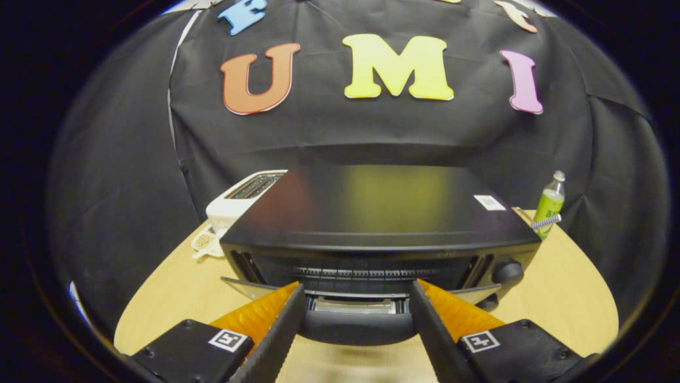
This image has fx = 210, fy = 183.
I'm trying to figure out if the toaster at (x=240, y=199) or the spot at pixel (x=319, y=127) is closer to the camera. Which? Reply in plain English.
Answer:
the toaster at (x=240, y=199)
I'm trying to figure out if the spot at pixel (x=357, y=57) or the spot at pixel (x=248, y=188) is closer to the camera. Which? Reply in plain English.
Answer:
the spot at pixel (x=248, y=188)
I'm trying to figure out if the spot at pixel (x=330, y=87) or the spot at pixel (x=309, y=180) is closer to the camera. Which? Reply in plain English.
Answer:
the spot at pixel (x=309, y=180)
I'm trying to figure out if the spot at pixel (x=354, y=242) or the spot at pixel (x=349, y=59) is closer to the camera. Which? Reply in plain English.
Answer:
the spot at pixel (x=354, y=242)
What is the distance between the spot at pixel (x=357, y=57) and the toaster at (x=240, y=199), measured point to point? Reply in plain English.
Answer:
Somewhere around 57.6 centimetres.
